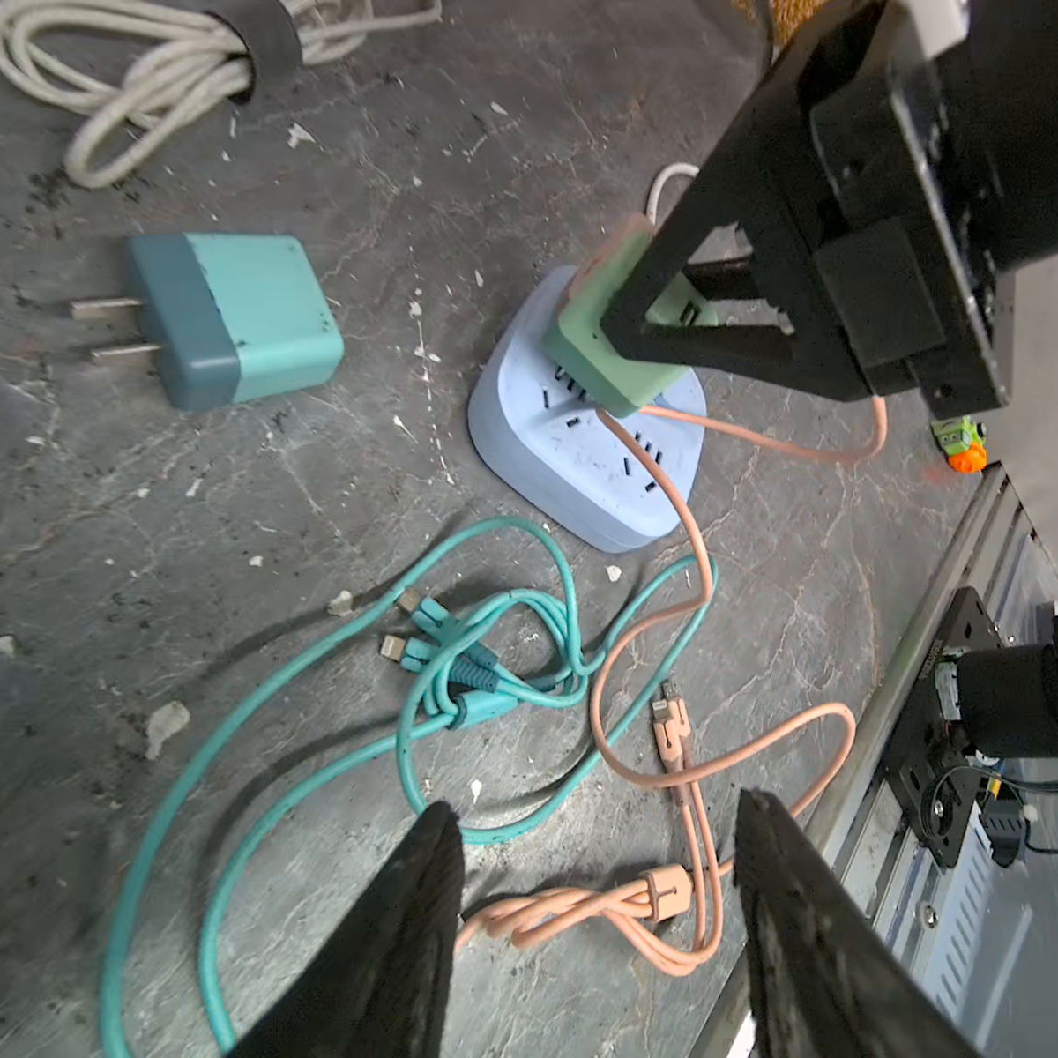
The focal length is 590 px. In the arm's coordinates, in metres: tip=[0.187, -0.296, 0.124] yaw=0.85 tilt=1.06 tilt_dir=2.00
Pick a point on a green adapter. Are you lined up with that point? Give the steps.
Green adapter: at (624, 383)
Spot straight below the gripper: (381, 827)
Error right in the picture ~ 0.037 m
Error up in the picture ~ 0.123 m
Picture right, in the arm's axes = (cos(yaw), sin(yaw)) = (cos(0.85), sin(0.85)) = (0.660, 0.751)
Picture up, in the arm's axes = (-sin(yaw), cos(yaw)) = (-0.751, 0.660)
Move = error right * picture right + error up * picture up = 0.037 * (0.660, 0.751) + 0.123 * (-0.751, 0.660) = (-0.068, 0.109) m
Target = tip + move = (0.187, -0.296) + (-0.068, 0.109) = (0.119, -0.187) m
Length of the move = sqrt((-0.068)**2 + 0.109**2) = 0.128 m
Lined up (within 0.02 m)? 0.128 >= 0.02, so no
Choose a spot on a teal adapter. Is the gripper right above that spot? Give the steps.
Teal adapter: at (236, 321)
Spot straight below the gripper: (381, 827)
Error right in the picture ~ -0.070 m
Error up in the picture ~ 0.121 m
Picture right, in the arm's axes = (cos(yaw), sin(yaw)) = (cos(0.85), sin(0.85)) = (0.660, 0.751)
Picture up, in the arm's axes = (-sin(yaw), cos(yaw)) = (-0.751, 0.660)
Move = error right * picture right + error up * picture up = -0.070 * (0.660, 0.751) + 0.121 * (-0.751, 0.660) = (-0.137, 0.027) m
Target = tip + move = (0.187, -0.296) + (-0.137, 0.027) = (0.050, -0.269) m
Length of the move = sqrt((-0.137)**2 + 0.027**2) = 0.140 m
Lined up (within 0.02 m)? 0.140 >= 0.02, so no
